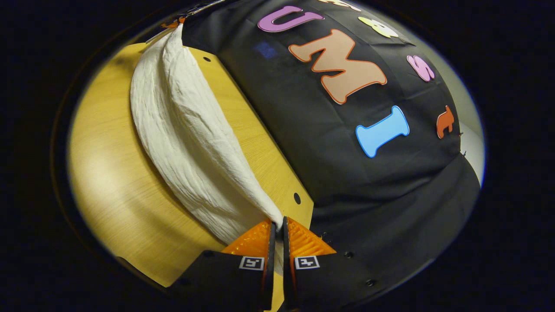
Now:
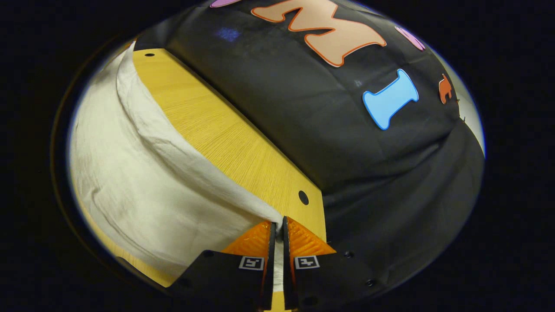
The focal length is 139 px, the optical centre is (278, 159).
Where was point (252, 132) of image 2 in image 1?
[271, 142]
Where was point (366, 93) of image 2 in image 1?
[359, 127]
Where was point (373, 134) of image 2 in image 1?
[360, 160]
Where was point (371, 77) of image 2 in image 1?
[366, 113]
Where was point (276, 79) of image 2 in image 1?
[296, 109]
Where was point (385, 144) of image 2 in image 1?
[371, 170]
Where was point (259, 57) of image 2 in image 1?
[288, 90]
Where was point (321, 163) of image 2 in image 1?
[316, 176]
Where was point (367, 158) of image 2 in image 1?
[355, 179]
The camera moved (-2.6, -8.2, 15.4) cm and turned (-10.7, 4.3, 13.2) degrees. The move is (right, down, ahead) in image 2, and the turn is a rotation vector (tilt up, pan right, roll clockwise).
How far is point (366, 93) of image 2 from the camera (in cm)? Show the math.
Same point in image 1: (359, 127)
Lens distortion: too large to triangulate
Depth by eye ≈ 31.4 cm
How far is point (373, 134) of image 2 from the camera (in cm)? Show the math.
Same point in image 1: (360, 160)
Lens distortion: too large to triangulate
Depth by eye ≈ 39.9 cm
